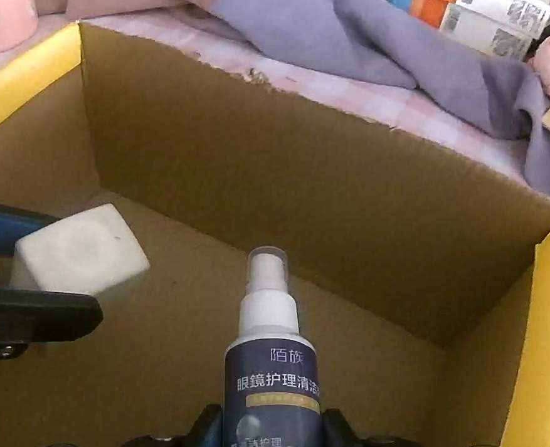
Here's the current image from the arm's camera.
Figure out the depth difference between point (532, 150) and the closer point (162, 383)
[A] 25 centimetres
[B] 14 centimetres

B

Figure out the depth difference between point (93, 196) and the closer point (502, 437)
[A] 17 centimetres
[B] 28 centimetres

A

In this picture, how far from the camera is point (452, 288)?
[A] 35 centimetres
[B] 21 centimetres
[C] 12 centimetres

B

Checking: how far is point (128, 438) from my camera right now?
[A] 12 centimetres
[B] 20 centimetres

B

What's the depth to point (491, 318)?
[A] 12 centimetres
[B] 19 centimetres

B

